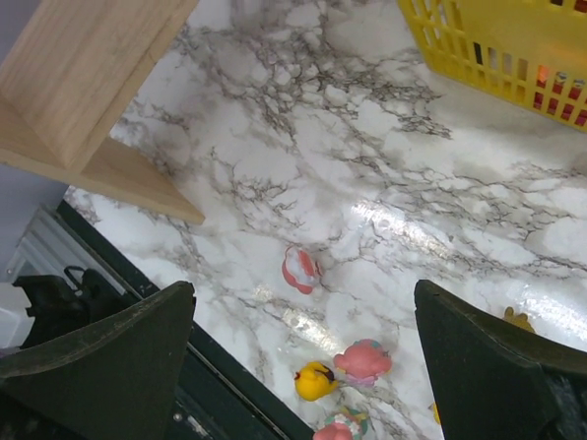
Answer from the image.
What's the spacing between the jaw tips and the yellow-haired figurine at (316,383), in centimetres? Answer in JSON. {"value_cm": 29.4}
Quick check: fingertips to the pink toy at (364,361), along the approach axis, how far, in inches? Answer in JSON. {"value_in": 3.0}
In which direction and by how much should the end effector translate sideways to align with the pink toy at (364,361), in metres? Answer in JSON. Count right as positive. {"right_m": 0.055}
